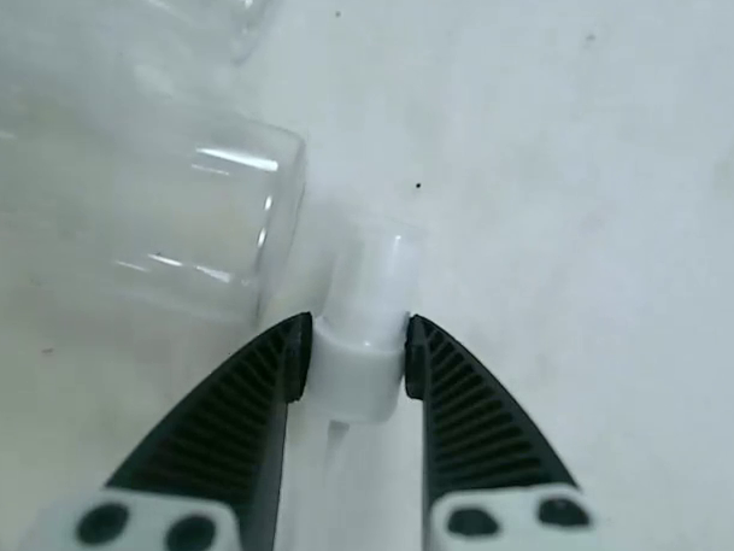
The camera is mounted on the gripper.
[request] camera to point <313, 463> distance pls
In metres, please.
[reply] I'd estimate 0.150m.
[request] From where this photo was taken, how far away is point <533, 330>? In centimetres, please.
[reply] I'd say 14.8cm.
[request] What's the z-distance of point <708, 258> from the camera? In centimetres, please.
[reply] About 14.9cm from the camera.
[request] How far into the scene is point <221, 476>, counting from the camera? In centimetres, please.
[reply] Its depth is about 8.7cm.
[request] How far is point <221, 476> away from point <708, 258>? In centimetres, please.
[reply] Roughly 13.8cm in a straight line.
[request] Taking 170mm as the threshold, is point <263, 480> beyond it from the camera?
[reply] no
